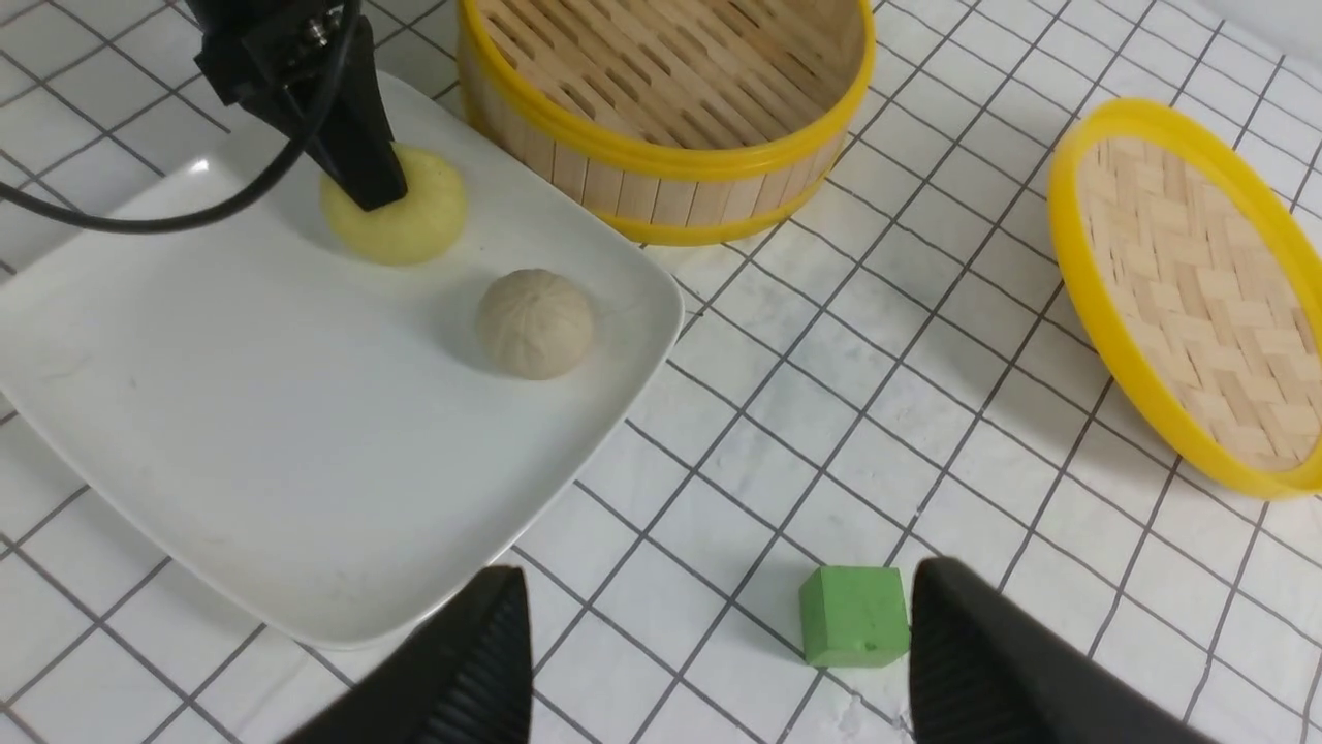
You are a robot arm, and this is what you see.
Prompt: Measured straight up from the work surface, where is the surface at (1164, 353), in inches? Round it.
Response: 1

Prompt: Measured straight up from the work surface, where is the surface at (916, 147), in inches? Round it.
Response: 0

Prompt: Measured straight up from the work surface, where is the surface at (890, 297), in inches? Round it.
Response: 0

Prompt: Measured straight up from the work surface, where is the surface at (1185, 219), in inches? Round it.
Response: 1

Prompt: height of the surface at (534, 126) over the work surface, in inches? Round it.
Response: 2

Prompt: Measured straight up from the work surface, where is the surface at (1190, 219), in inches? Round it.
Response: 1

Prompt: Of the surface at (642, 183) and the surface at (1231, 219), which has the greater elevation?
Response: surface at (642, 183)

